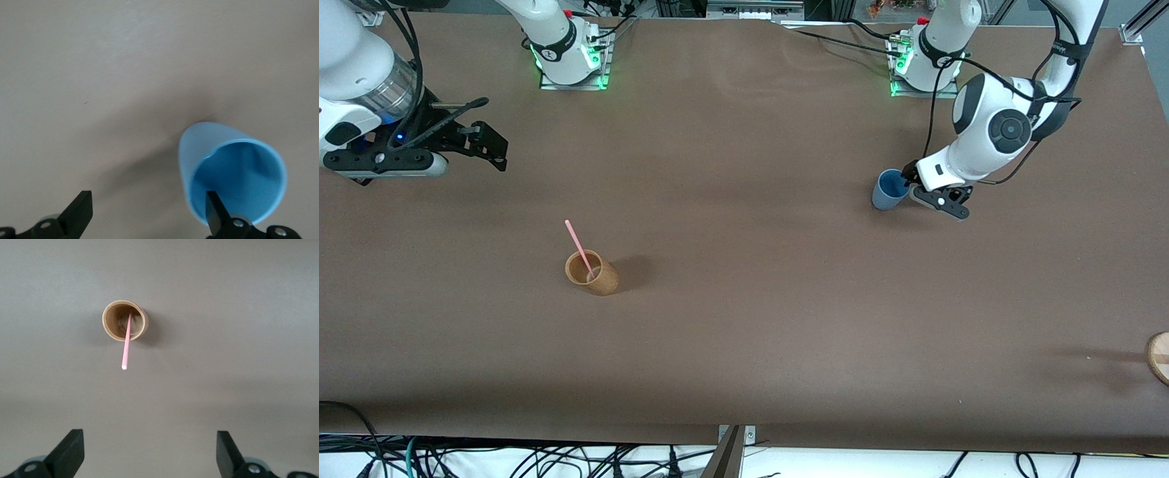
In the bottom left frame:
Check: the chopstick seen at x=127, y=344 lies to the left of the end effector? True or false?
True
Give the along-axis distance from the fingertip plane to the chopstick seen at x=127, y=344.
Around 24.0 centimeters
